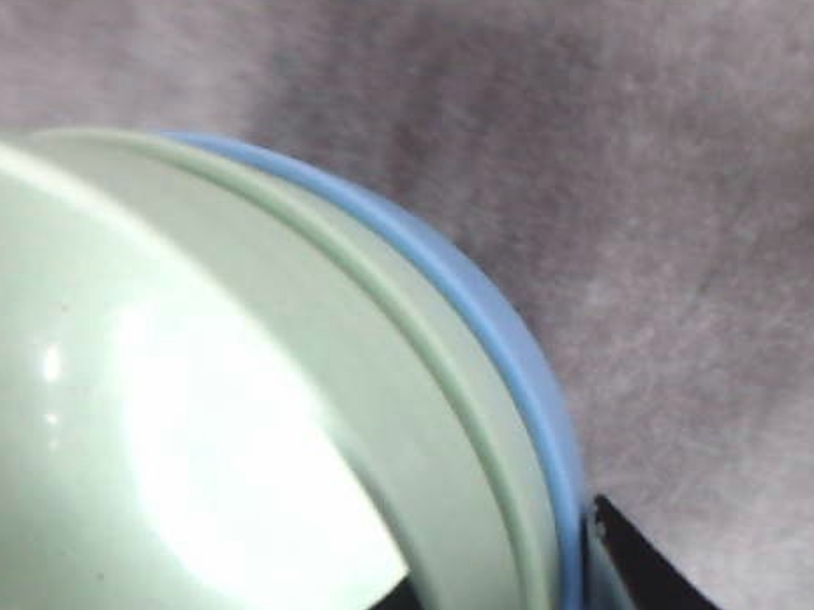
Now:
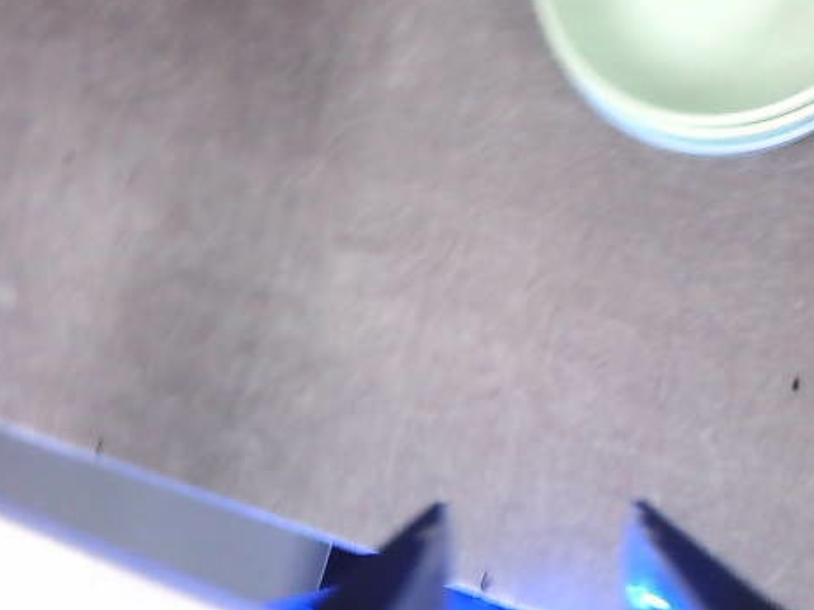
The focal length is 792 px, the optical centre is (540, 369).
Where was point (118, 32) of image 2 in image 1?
out of view
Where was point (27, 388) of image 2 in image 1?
out of view
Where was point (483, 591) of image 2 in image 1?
out of view
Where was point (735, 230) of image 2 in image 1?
out of view
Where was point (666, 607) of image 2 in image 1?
on the gripper
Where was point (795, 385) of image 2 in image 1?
out of view
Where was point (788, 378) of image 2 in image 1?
out of view
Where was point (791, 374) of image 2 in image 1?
out of view
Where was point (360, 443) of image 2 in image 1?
out of view
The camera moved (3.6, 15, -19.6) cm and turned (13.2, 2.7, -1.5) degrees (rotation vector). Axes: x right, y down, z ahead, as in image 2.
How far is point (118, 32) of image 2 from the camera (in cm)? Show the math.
Match in image 1: out of view, so can't triangulate
Estimated depth ~ 42.7 cm
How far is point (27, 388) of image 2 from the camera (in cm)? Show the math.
Match in image 1: out of view, so can't triangulate
Estimated depth ~ 43.0 cm
